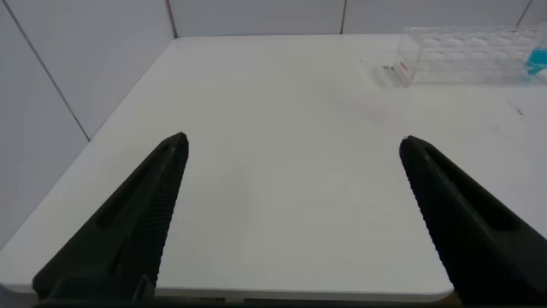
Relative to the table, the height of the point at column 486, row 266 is 0.17 m.
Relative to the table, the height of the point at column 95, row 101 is 0.03 m.
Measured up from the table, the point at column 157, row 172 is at 0.17 m.
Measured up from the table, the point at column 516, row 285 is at 0.17 m.
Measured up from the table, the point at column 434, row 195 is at 0.17 m.
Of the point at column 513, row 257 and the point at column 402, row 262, the point at column 402, row 262 is lower.
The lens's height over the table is 0.24 m.
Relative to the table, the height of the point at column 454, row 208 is 0.17 m.
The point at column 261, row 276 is 0.00 m above the table.
